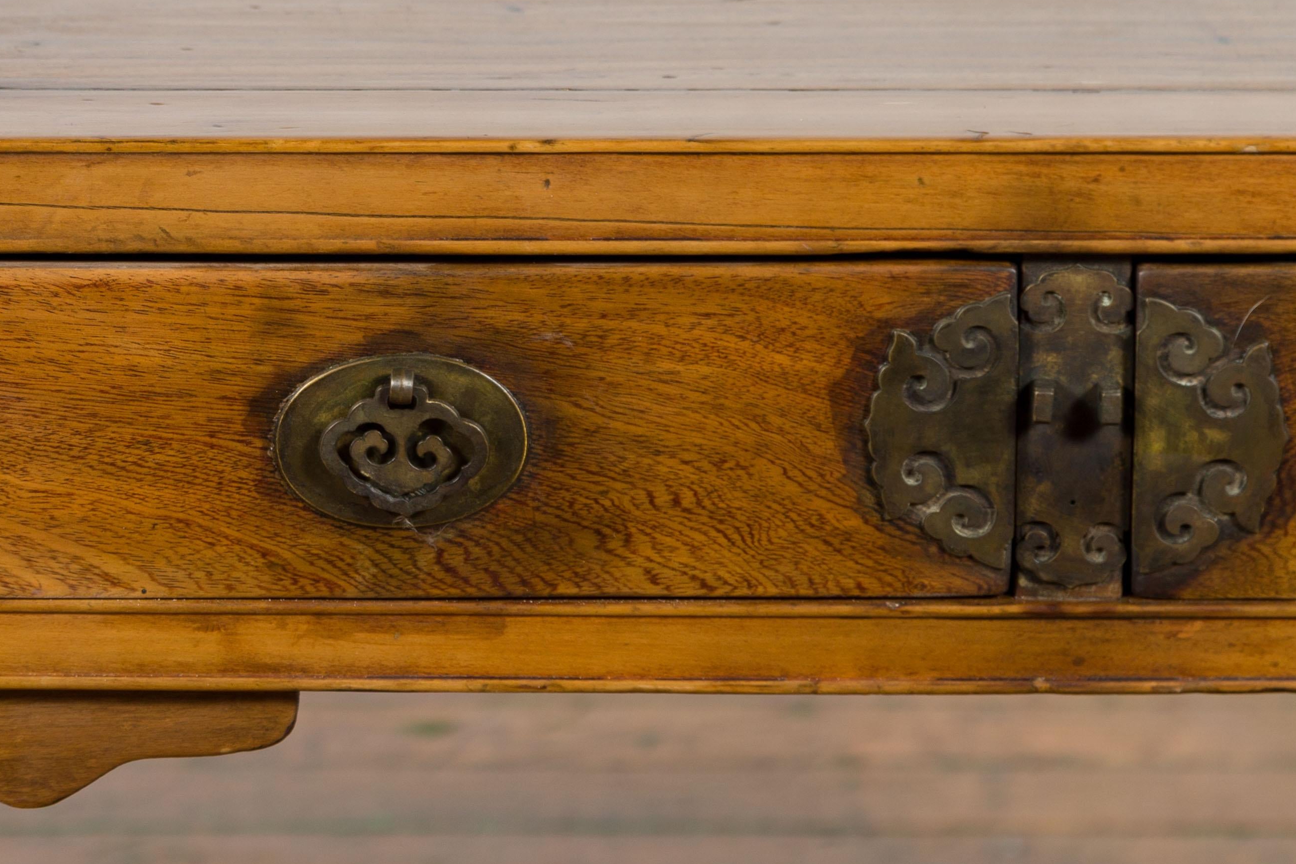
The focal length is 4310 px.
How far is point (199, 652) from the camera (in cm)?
141.4
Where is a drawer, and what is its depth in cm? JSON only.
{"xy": [214, 369], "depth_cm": 138.6}
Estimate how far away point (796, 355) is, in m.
1.386
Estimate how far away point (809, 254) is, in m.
1.377
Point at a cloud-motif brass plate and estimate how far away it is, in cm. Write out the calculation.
Position in the image: (399, 440)
Edges: (272, 443), (525, 437)
Span in the image = sqrt((525 - 272)^2 + (443 - 437)^2) = 253 px
True span: about 8.1 cm
Depth = focal length * true span / span in the image = 4310 * 8.1 / 253 = 138.0 cm
